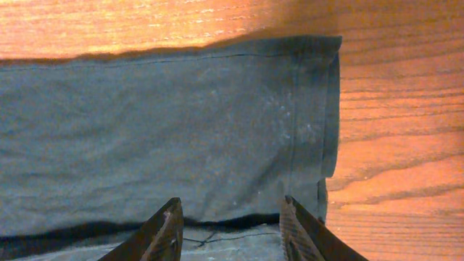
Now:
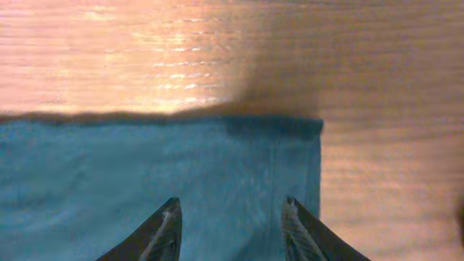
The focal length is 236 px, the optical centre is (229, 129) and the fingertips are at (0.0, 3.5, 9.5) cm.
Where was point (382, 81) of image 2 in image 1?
[401, 0]
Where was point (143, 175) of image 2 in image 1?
[181, 103]
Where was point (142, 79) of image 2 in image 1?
[176, 16]
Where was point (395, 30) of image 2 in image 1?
out of view
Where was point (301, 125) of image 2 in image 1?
[321, 42]
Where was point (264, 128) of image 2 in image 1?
[287, 49]
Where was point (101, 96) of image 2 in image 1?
[141, 34]
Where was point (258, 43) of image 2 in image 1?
out of view
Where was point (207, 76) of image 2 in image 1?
[234, 8]
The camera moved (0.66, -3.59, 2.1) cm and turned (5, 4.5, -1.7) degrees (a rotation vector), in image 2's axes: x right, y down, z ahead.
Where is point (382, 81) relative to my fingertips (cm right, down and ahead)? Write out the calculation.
Same point in image 1: (401, 0)
Lens distortion: small
With the camera's turn undone = (401, 0) rotated by (-5, -4.5, 1.7) degrees = (371, 36)
Parallax in y = 36 - 81 = -45 px
Pixels from centre = 36 - 129 = -93 px
Depth = (focal length · move down - pixels from centre · move ahead) / parallax = (236 · (-3.59) - (-93) · 2.1) / (-45) = (-847.24 - (-195.3)) / (-45) = -651.94 / (-45) = 14.5 cm
Right of the camera = (x - centre x) · depth / focal length = (382 - 229) · 14.5 / 236 = 9.4 cm
Down from the camera = (y - centre y) · depth / focal length = (81 - 129) · 14.5 / 236 = -2.9 cm
Offset = (right, down, depth) - fingertips = (9.4, -2.9, 14.5) - (0.0, 3.5, 9.5) = (9.4, -6.4, 5.0) cm
If I closed now, would that point be between the fingertips? no
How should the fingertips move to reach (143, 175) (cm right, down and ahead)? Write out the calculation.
Same point in image 1: (181, 103)
Lens distortion: small
With the camera's turn undone = (181, 103) rotated by (-5, -4.5, 1.7) degrees = (162, 122)
Parallax in y = 122 - 175 = -53 px
Pixels from centre = 122 - 129 = -7 px
Depth = (focal length · move down - pixels from centre · move ahead) / parallax = (236 · (-3.59) - (-7) · 2.1) / (-53) = (-847.24 - (-14.7)) / (-53) = -832.54 / (-53) = 15.7 cm
Right of the camera = (x - centre x) · depth / focal length = (143 - 229) · 15.7 / 236 = -5.7 cm
Down from the camera = (y - centre y) · depth / focal length = (175 - 129) · 15.7 / 236 = 3.1 cm
Offset = (right, down, depth) - fingertips = (-5.7, 3.1, 15.7) - (0.0, 3.5, 9.5) = (-5.7, -0.4, 6.2) cm
If I closed now, would that point be between the fingertips? no
